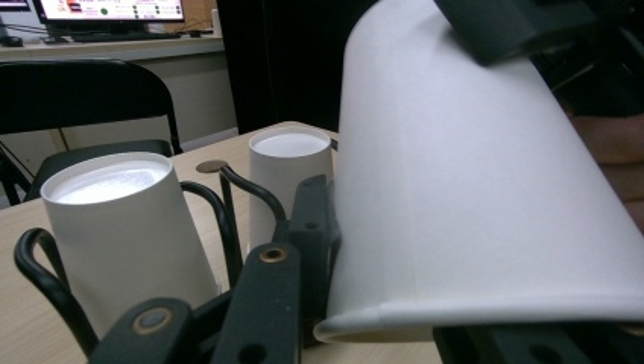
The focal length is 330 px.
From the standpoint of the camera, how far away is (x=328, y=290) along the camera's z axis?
83 millimetres

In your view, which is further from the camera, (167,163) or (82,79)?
(82,79)

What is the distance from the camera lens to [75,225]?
13.7 cm

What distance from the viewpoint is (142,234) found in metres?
0.15

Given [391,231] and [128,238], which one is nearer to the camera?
[391,231]

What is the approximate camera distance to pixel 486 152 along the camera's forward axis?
7.1 centimetres

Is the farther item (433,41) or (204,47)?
(204,47)

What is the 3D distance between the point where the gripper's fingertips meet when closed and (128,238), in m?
0.10

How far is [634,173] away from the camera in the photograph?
0.399 ft

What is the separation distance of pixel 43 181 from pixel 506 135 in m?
1.24

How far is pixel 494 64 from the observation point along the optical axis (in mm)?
88

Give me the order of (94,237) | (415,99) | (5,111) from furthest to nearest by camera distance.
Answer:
(5,111)
(94,237)
(415,99)

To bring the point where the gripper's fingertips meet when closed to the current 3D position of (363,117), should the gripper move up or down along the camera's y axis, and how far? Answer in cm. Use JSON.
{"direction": "up", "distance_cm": 2.6}

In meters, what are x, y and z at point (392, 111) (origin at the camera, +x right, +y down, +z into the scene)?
(0.019, -0.019, 0.088)

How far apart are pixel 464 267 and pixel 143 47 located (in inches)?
70.65

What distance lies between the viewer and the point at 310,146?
21.3 cm

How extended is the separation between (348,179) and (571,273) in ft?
0.18

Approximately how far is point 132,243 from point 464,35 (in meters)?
0.15

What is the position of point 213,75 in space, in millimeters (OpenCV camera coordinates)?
(-613, -606, 1852)

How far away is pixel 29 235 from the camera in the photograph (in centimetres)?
15.2

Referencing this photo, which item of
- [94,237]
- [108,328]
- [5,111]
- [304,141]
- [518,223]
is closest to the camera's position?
[518,223]

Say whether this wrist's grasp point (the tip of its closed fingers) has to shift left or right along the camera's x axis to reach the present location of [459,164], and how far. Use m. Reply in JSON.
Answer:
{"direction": "right", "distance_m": 0.020}

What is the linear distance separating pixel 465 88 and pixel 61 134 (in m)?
1.68

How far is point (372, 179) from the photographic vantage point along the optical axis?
0.08m

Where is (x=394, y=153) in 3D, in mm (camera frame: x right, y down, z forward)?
(18, -7, 81)

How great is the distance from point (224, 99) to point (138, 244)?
1.93m

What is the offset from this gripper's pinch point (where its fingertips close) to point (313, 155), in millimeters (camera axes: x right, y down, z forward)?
(-15, -24, 89)
